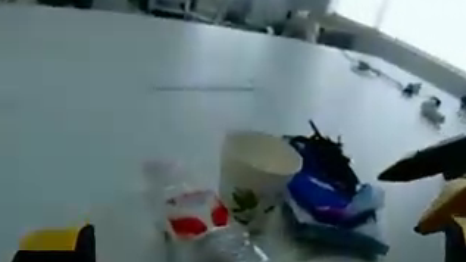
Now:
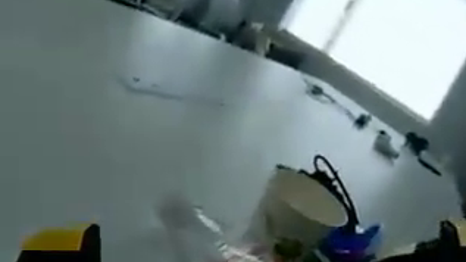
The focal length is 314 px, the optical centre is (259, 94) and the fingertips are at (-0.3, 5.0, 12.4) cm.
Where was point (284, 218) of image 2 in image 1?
[235, 171]
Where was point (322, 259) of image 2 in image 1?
[299, 215]
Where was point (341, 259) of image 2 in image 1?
[324, 216]
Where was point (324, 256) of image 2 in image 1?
[303, 213]
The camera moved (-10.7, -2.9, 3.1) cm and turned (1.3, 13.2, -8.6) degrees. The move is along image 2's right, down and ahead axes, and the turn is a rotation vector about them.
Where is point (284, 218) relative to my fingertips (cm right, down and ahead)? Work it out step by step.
In image 1: (235, 171)
Lens distortion: small
Without the rotation = (235, 171) rotated by (-1.3, -13.2, 8.6) degrees = (147, 172)
Disparity in x = 147 - 284 = -137 px
Pixels from centre = 147 - 259 = -112 px
Depth = (focal length * move right - pixels from centre * move ahead) / disparity = (314 * (-10.7) - (-112) * 3.1) / (-137) = (-3359.8 - (-347.2)) / (-137) = -3012.6 / (-137) = 22.0 cm
Right of the camera: about 1.8 cm
Down from the camera: about 9.2 cm
Offset = (right, down, depth) - fingertips = (1.8, 9.2, 22.0) - (-0.3, 5.0, 12.4) = (2.1, 4.2, 9.6) cm
Would closing now pinch that exact spot? no
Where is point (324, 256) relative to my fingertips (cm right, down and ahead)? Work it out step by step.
In image 1: (303, 213)
Lens distortion: significant, but it mostly cancels in the depth
Without the rotation = (303, 213) rotated by (-1.3, -13.2, 8.6) degrees = (212, 221)
Disparity in x = 212 - 324 = -112 px
Pixels from centre = 212 - 259 = -47 px
Depth = (focal length * move right - pixels from centre * move ahead) / disparity = (314 * (-10.7) - (-47) * 3.1) / (-112) = (-3359.8 - (-145.7)) / (-112) = -3214.1 / (-112) = 28.7 cm
Right of the camera: about 6.6 cm
Down from the camera: about 16.7 cm
Offset = (right, down, depth) - fingertips = (6.6, 16.7, 28.7) - (-0.3, 5.0, 12.4) = (6.9, 11.7, 16.3) cm
Would closing now pinch that exact spot? no
